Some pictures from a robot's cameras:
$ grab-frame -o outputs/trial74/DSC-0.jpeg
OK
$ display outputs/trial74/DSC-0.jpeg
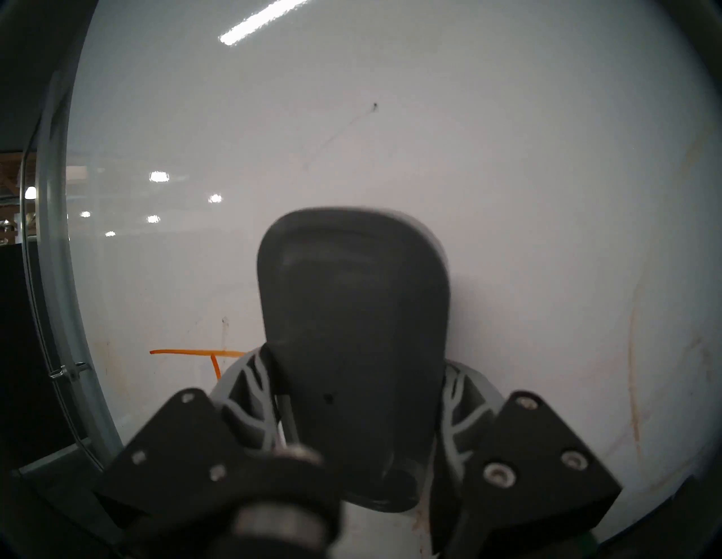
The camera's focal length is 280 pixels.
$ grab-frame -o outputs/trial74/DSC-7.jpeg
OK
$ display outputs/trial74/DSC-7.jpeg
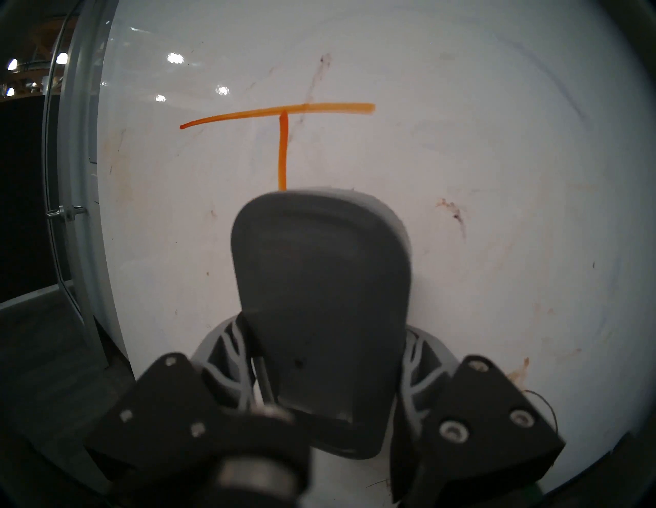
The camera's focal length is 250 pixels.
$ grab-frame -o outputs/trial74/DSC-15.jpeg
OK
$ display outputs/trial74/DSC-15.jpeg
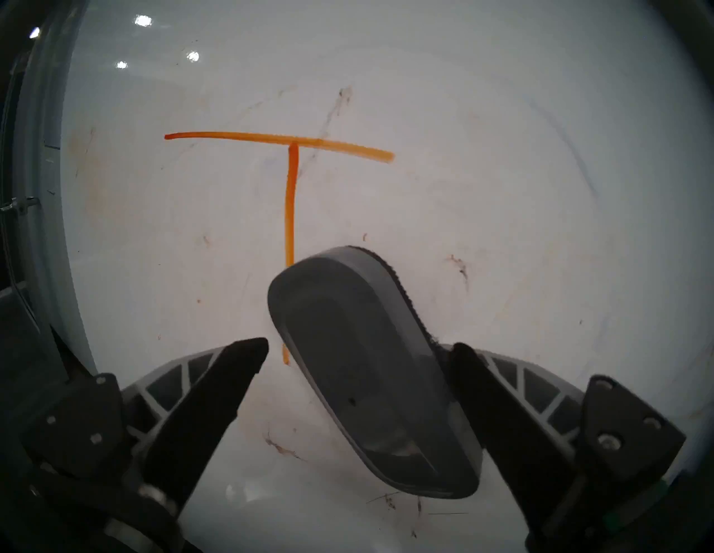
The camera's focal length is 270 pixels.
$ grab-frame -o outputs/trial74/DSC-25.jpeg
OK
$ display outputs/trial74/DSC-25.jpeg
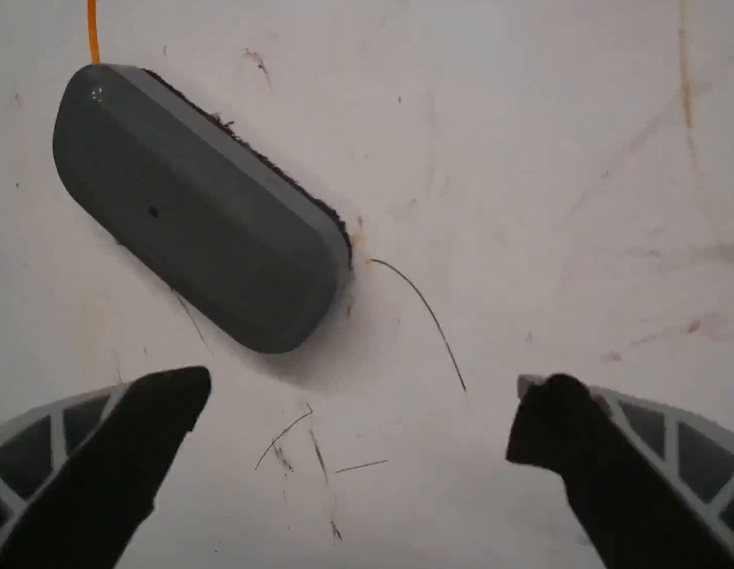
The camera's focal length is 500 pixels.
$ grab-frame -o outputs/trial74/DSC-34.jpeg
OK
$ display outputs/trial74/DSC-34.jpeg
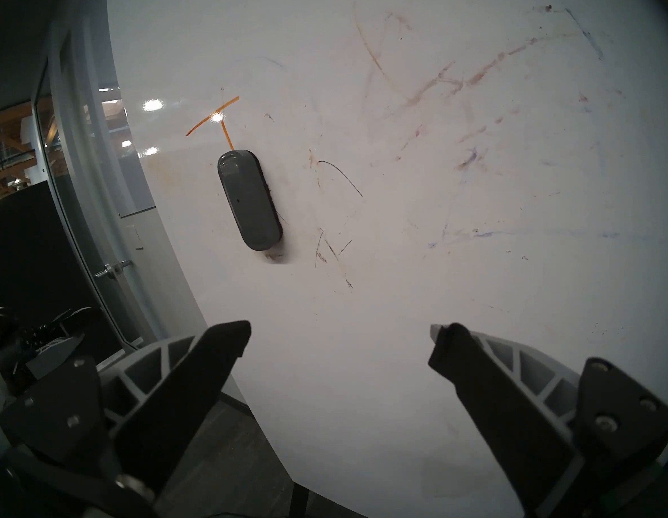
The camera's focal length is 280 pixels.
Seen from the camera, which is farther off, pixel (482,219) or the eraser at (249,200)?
the eraser at (249,200)
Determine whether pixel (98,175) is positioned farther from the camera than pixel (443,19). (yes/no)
yes
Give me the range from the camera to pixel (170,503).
1065 mm
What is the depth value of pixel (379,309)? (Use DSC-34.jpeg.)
324 mm
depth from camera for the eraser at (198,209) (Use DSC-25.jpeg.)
160 mm
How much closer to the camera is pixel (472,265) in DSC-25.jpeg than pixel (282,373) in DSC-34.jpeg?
347 mm
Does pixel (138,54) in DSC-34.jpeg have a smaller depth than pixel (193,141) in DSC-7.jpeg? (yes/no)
no
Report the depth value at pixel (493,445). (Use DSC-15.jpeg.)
71 mm
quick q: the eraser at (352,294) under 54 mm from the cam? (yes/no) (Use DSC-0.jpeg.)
no
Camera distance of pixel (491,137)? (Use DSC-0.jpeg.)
84 mm
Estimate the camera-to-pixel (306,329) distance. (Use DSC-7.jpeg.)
84 mm
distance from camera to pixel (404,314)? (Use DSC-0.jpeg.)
71 mm
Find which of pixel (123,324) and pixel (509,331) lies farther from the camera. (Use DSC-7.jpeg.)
pixel (123,324)
